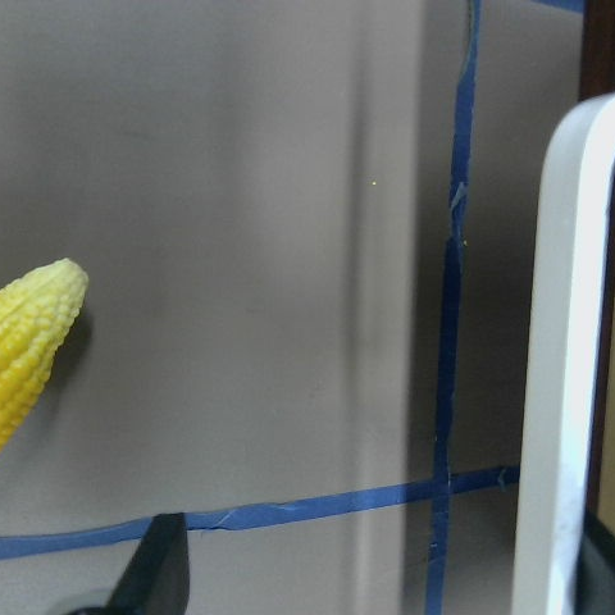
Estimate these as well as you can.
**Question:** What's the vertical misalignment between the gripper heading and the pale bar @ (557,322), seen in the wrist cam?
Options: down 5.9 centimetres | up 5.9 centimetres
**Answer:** up 5.9 centimetres

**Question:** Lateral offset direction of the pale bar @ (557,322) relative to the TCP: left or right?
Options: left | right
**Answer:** right

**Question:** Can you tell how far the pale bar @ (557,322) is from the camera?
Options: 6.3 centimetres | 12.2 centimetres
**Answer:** 12.2 centimetres

